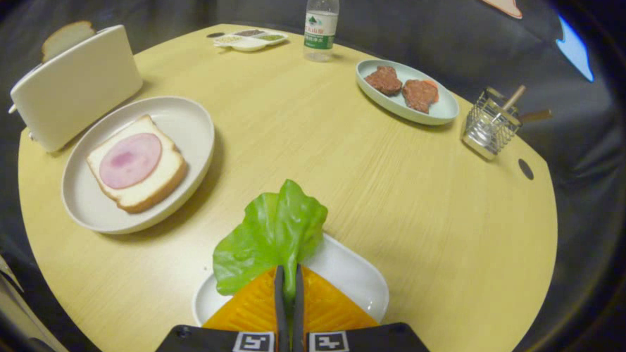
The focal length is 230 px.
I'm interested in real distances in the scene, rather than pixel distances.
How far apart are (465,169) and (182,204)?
367 millimetres

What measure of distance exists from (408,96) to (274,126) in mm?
241

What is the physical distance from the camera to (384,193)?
252 millimetres

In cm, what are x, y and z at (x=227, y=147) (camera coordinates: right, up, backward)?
(-10.2, 4.0, -26.4)

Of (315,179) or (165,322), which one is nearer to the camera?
(165,322)

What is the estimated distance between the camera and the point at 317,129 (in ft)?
0.992

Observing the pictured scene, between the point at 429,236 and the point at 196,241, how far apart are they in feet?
0.784

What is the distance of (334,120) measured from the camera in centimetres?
31.9

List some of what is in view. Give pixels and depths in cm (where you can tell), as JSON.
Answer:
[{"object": "pale oval plate", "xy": [434, 110], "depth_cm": 36.6}, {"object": "round wooden table", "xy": [399, 200], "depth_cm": 24.8}, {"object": "round white plate", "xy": [188, 123], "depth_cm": 25.6}, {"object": "white toaster", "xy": [76, 85]}, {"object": "water bottle", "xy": [320, 20]}, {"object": "green lettuce leaf", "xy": [267, 236], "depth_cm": 14.8}]

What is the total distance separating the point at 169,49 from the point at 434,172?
0.709m

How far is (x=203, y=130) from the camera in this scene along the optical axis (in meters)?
0.244

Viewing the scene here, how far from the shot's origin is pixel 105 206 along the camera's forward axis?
0.168 m

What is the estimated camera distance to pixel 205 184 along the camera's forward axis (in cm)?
22.5

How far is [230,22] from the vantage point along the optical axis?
0.694m

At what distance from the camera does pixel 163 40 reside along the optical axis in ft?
2.091

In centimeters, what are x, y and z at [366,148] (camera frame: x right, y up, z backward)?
(7.0, 4.1, -29.2)

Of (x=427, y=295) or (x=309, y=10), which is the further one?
(x=309, y=10)

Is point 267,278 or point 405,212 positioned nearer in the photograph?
point 267,278
